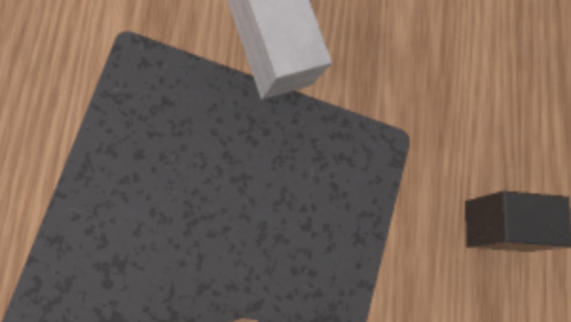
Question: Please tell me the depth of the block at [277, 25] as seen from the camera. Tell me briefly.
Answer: About 43.8 cm.

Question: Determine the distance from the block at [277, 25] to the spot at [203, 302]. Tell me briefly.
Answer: Best guess: 20.0 cm.

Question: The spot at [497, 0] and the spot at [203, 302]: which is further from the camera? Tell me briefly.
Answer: The spot at [497, 0], by depth.

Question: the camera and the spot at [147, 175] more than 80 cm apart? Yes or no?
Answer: No.

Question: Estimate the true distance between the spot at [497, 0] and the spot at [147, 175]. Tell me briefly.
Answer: About 33.2 cm.

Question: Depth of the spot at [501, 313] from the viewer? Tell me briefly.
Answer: 49.1 cm or so.

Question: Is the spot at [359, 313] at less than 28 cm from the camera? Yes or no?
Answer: No.

